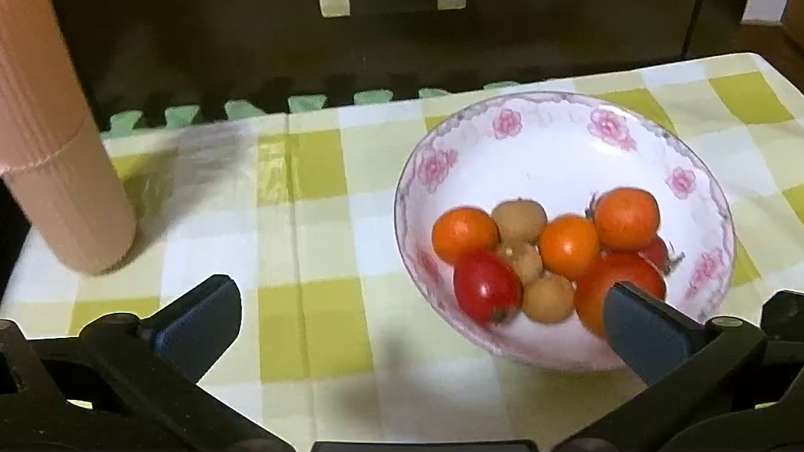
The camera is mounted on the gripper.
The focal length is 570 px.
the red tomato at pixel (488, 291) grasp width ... 3.5cm.
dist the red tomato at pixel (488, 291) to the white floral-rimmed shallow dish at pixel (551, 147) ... 13.1cm.
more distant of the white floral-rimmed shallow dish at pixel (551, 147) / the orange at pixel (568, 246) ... The white floral-rimmed shallow dish.
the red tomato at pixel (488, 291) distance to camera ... 24.5cm.
